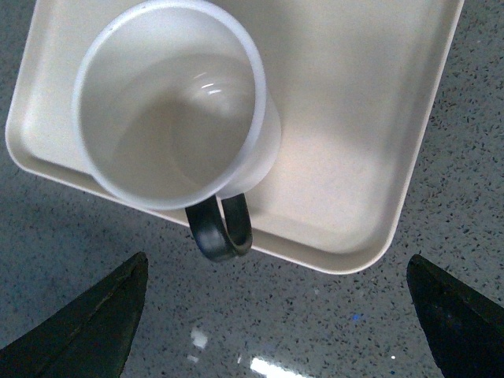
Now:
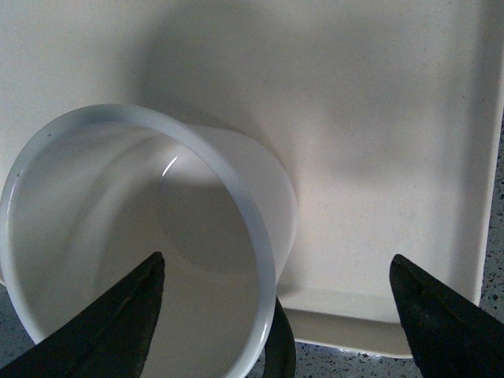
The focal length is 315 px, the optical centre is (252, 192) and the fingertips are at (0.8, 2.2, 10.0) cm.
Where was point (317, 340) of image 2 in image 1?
[269, 250]
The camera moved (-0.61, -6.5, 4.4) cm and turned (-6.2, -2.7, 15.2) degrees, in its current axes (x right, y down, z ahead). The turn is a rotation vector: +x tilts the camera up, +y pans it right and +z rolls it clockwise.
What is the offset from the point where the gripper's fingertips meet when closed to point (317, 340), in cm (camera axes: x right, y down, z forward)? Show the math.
Match in image 1: (269, 250)
Lens distortion: small
Corrected for the turn = (269, 250) rotated by (6.2, 2.7, -15.2) degrees = (294, 208)
Shift in y = 208 - 340 = -132 px
Pixels from centre = 208 - 192 = 16 px
Depth = (focal length * move down - pixels from centre * move ahead) / shift = (315 * (-6.5) - 16 * 4.4) / (-132) = (-2047.5 - 70.4) / (-132) = -2117.9 / (-132) = 16.0 cm
Right of the camera = (x - centre x) * depth / focal length = (317 - 252) * 16.0 / 315 = 3.3 cm
Down from the camera = (y - centre y) * depth / focal length = (340 - 192) * 16.0 / 315 = 7.5 cm
Offset = (right, down, depth) - fingertips = (3.3, 7.5, 16.0) - (0.8, 2.2, 10.0) = (2.5, 5.3, 6.0) cm
If I closed now, would that point be between the fingertips? no
